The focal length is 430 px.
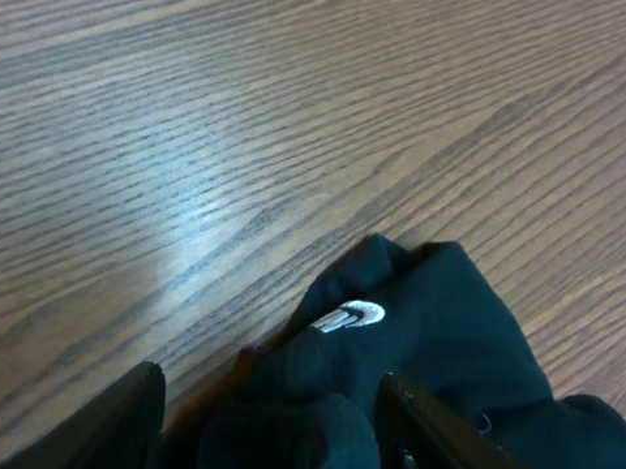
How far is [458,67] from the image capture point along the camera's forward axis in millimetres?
243

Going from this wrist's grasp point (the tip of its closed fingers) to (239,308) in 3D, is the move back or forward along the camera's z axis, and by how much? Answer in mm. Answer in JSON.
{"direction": "forward", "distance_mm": 90}

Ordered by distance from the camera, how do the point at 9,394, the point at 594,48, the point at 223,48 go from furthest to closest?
the point at 594,48
the point at 223,48
the point at 9,394

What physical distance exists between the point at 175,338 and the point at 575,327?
0.774 feet

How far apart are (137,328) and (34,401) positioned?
0.045 m

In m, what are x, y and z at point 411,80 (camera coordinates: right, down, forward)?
(0.052, -0.082, 0.230)

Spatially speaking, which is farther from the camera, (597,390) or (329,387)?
(597,390)

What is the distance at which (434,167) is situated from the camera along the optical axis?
0.233 metres

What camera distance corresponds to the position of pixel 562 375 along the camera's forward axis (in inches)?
10.31

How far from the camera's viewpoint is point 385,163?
8.66 inches

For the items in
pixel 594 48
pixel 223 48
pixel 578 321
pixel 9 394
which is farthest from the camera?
pixel 594 48

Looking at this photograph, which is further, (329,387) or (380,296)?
(380,296)

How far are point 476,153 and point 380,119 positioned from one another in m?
0.063

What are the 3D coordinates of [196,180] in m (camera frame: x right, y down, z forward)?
(-0.051, -0.023, 0.180)

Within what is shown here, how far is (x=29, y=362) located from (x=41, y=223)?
0.175ft

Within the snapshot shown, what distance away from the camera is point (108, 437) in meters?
0.063

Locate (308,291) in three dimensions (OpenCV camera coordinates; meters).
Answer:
(-0.003, 0.026, 0.199)

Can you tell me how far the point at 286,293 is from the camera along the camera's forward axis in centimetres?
19.4

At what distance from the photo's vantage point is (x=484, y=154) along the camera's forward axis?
0.247 metres

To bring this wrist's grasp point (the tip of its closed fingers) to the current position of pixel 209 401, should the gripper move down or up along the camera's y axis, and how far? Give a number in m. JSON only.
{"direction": "down", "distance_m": 0.038}

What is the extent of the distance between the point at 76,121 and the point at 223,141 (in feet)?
0.198

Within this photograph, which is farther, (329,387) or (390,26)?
(390,26)

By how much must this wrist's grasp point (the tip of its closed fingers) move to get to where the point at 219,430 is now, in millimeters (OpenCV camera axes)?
(-28, 45, 72)

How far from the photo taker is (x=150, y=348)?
169 millimetres

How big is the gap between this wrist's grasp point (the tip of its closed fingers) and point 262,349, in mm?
96

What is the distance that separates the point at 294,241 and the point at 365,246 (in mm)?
38

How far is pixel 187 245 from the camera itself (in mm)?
177
